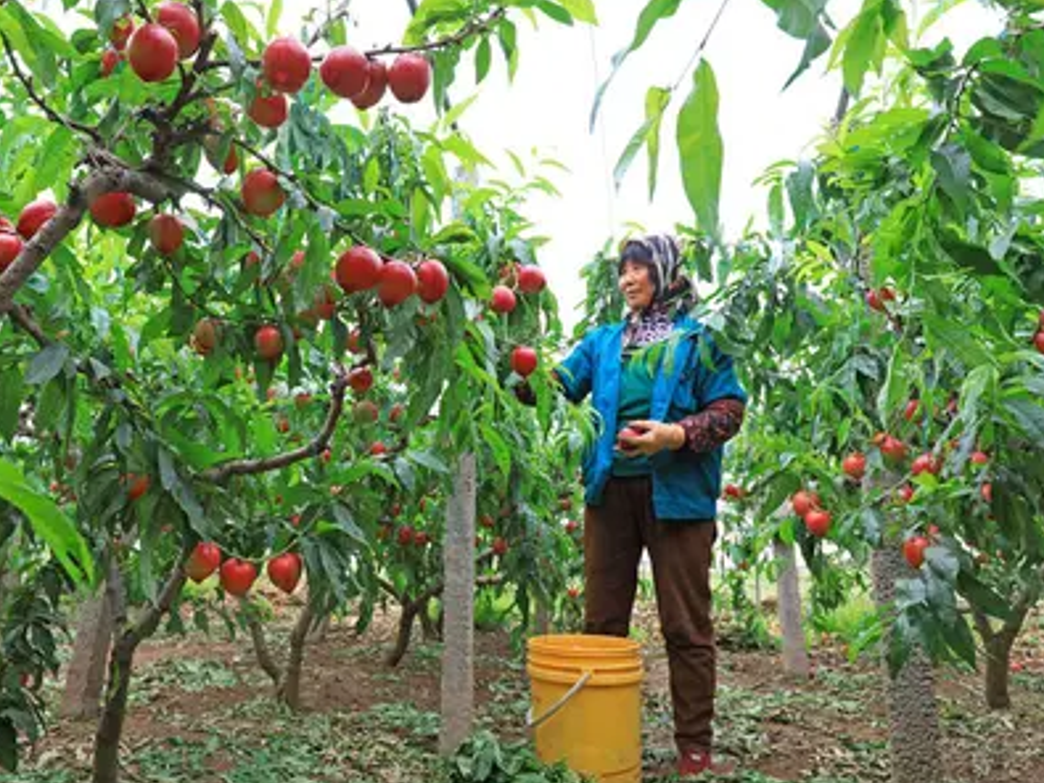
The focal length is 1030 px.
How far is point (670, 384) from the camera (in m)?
2.860
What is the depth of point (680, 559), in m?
2.809
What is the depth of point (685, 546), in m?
2.814
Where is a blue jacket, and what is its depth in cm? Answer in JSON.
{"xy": [670, 406], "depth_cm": 287.7}
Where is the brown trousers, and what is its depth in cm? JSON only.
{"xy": [670, 591], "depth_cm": 281.6}
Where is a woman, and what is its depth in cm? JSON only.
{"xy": [656, 472], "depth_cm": 284.7}
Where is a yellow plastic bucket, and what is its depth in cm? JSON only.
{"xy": [588, 707], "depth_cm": 268.4}
